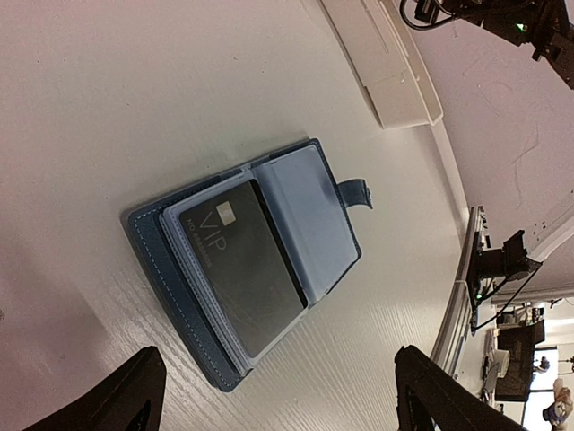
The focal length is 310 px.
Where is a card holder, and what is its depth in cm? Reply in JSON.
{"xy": [285, 195], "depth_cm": 19.1}
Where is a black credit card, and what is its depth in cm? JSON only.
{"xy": [230, 229], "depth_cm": 15.4}
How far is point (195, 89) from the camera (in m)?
0.17
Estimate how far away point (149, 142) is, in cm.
14.4
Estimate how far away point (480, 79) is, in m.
0.55
